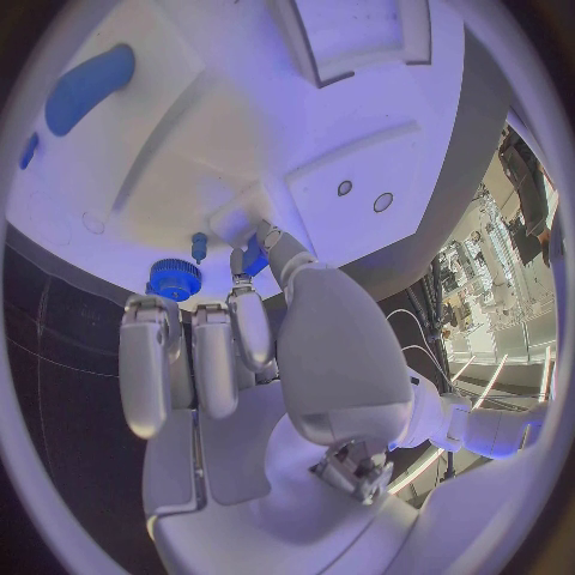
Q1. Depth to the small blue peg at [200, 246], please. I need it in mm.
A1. Approx. 130 mm.

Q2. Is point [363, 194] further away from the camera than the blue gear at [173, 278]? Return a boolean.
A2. False

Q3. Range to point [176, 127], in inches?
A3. Approx. 2.4 in.

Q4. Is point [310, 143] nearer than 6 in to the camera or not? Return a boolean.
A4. True

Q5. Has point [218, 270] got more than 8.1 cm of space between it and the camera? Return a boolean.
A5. True

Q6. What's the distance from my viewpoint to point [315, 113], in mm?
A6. Approx. 74 mm.

